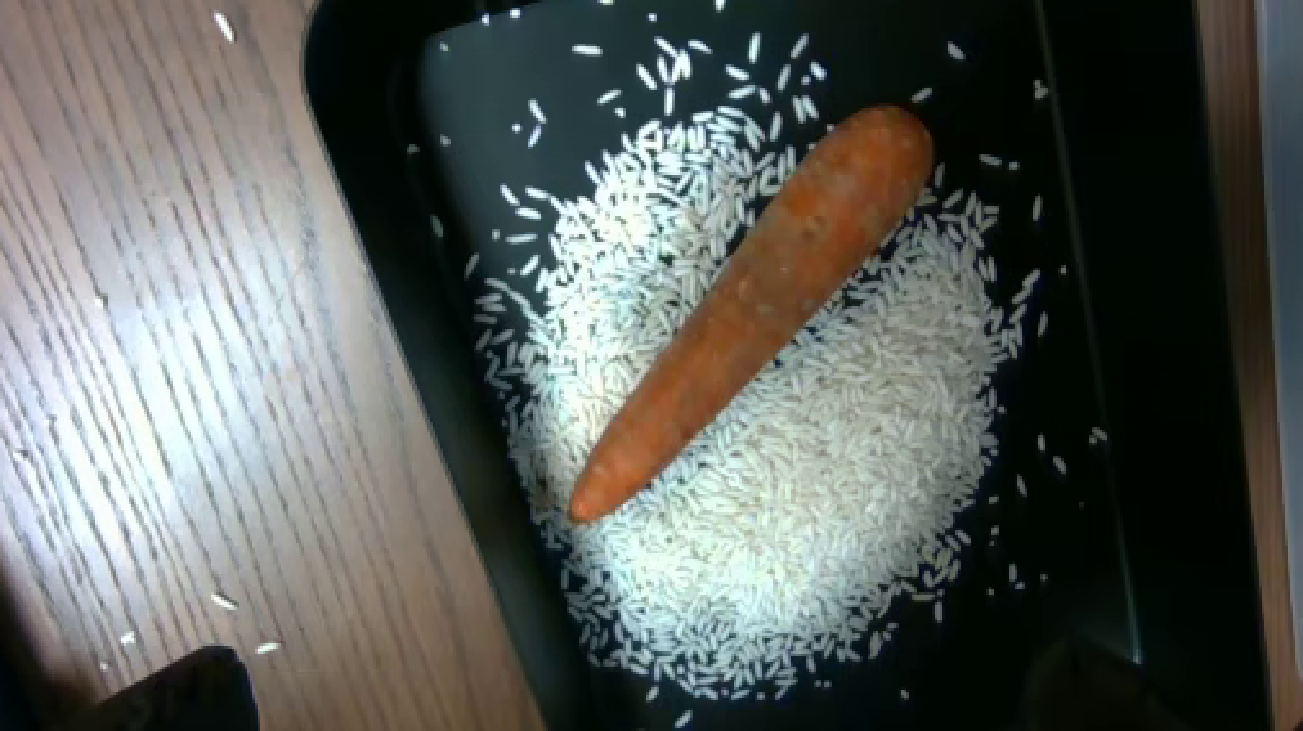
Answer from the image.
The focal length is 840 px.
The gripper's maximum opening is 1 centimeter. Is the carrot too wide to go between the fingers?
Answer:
Yes
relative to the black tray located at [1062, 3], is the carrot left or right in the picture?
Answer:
left
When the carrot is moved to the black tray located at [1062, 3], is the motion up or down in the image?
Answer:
up
